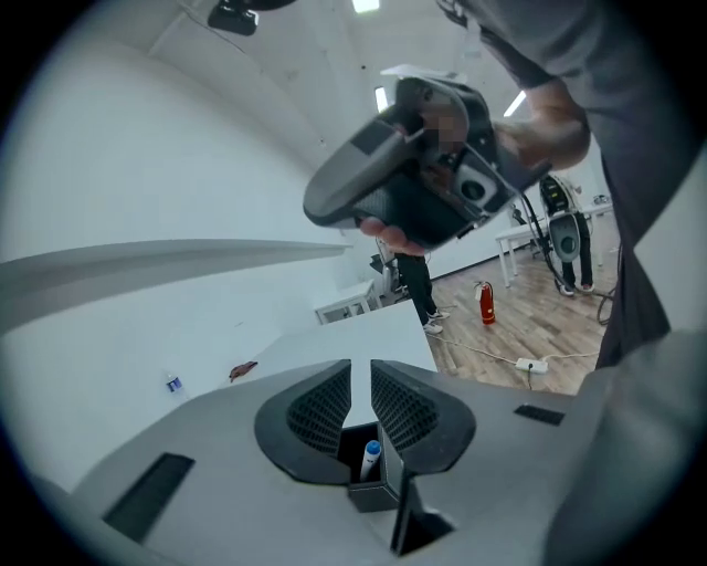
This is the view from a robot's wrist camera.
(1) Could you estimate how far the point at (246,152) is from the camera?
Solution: Approx. 39.5 in.
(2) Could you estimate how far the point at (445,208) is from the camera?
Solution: Approx. 4.8 in.
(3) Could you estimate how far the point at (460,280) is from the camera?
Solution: Approx. 117.7 in.
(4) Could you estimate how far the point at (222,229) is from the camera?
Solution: Approx. 27.5 in.
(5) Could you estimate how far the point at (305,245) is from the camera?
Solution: Approx. 65.7 in.
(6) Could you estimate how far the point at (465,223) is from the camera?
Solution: Approx. 4.9 in.
